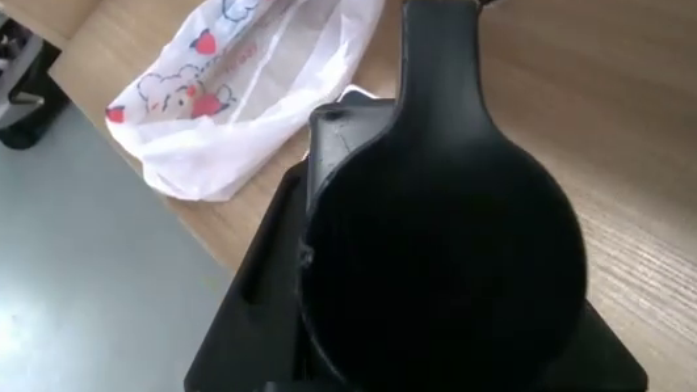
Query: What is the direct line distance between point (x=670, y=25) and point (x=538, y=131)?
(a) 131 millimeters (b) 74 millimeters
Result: (a) 131 millimeters
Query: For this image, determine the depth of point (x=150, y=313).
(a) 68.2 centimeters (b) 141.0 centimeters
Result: (b) 141.0 centimeters
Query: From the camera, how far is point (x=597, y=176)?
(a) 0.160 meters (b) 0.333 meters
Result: (b) 0.333 meters
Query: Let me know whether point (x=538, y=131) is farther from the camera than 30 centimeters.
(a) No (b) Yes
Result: (b) Yes
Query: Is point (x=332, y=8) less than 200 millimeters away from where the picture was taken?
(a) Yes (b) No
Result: (b) No
